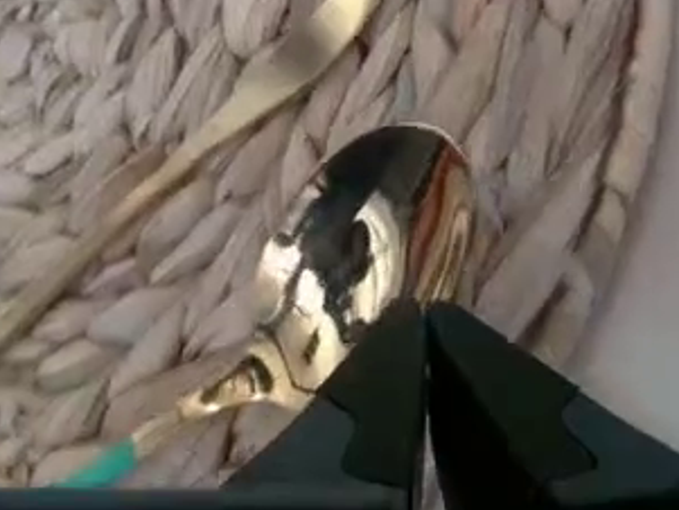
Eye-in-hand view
| nearest to cam (the gold spoon at (359, 249)|pixel (594, 459)) | Pixel (594, 459). |
| distance camera to pixel (675, 192) | 4.9 in. |
| pixel (395, 499) depth | 1.5 in. |
| pixel (131, 330) distance to camera | 6.8 in. |
| pixel (616, 258) distance from viewpoint | 4.9 in. |
